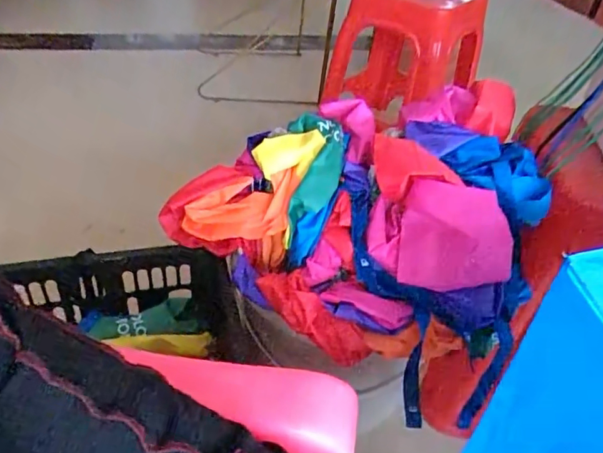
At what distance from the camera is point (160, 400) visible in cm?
27.4

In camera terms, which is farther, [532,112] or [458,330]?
[532,112]

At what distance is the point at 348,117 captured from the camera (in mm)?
761

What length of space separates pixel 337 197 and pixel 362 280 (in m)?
0.123

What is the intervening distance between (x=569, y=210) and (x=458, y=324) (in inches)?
7.91

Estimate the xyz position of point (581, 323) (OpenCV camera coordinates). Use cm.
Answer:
(23.2, 8.1, 42.0)

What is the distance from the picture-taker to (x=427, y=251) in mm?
614

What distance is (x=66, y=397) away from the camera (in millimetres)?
219

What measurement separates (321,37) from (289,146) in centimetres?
161.6

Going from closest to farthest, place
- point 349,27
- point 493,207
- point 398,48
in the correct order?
point 493,207
point 398,48
point 349,27

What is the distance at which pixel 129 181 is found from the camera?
2411mm

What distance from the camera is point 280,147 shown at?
0.697 metres

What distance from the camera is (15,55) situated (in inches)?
69.95

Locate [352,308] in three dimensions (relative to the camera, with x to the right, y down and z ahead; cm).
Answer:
(6.1, 9.8, 59.3)

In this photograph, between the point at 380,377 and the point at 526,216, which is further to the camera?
the point at 380,377

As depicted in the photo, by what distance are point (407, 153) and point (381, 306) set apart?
0.191 meters

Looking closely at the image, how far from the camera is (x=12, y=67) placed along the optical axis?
1.791 meters

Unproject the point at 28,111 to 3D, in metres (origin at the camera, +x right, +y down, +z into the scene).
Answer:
(-1.125, -0.476, 1.978)

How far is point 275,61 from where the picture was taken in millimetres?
2211

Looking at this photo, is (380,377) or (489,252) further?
(380,377)

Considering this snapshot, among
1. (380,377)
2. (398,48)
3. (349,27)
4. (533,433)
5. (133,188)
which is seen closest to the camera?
(533,433)

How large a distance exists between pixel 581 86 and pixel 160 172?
1874 millimetres

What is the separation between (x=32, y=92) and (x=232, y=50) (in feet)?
2.822
